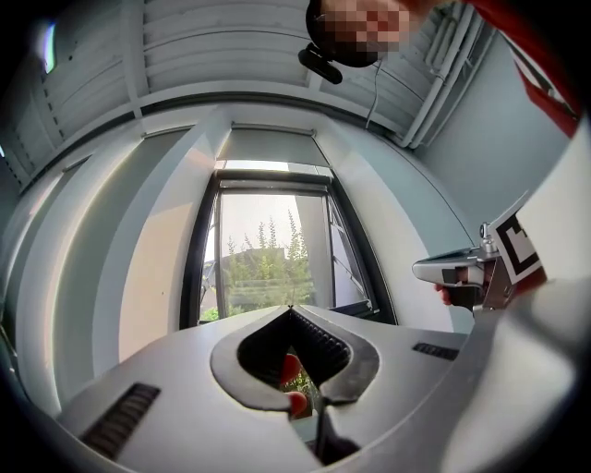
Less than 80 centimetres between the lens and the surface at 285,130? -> no
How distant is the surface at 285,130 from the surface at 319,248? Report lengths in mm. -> Straight line: 1048 millimetres.
